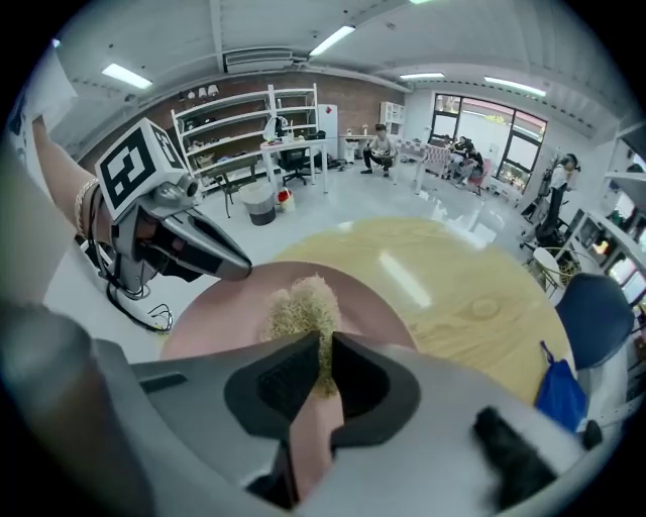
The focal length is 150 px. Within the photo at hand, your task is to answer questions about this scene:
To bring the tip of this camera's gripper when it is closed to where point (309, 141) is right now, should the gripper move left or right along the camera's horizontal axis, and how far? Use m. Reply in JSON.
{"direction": "left", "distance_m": 0.207}

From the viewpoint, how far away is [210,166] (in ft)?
8.09

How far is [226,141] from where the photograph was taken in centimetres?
238.3

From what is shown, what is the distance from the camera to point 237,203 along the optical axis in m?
2.30

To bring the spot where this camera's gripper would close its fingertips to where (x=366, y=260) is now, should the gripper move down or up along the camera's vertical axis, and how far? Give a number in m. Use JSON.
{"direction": "up", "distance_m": 0.050}

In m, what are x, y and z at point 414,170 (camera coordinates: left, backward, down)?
(-2.357, -3.411, -2.361)

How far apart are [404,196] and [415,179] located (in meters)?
1.22

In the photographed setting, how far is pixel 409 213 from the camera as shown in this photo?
1.83m

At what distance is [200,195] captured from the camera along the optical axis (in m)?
2.56

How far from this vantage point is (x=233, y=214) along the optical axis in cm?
205.5

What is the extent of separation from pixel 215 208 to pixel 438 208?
12.110 ft

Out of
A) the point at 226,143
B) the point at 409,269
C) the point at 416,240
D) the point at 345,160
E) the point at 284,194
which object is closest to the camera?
the point at 409,269

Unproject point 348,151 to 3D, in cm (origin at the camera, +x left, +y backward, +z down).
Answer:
(-63.6, -379.0, -302.2)

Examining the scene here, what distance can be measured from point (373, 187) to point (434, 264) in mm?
2651

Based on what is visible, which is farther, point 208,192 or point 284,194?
point 208,192

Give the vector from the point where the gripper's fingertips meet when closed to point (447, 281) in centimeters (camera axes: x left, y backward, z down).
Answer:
(-18.0, -7.6, -2.0)

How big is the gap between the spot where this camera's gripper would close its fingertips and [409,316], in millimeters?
117

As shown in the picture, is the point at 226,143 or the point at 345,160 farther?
the point at 345,160

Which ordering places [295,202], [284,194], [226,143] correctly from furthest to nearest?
[226,143]
[295,202]
[284,194]

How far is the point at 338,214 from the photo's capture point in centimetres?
186.5

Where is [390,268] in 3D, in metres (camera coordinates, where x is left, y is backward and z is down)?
(-0.091, -0.206, 0.014)

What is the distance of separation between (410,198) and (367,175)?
122.3 cm

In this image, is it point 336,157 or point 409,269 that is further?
point 336,157

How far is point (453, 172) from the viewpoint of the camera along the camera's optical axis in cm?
327.4

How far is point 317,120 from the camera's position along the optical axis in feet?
9.56

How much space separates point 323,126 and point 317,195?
242.3cm

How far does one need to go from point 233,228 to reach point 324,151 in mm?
1611
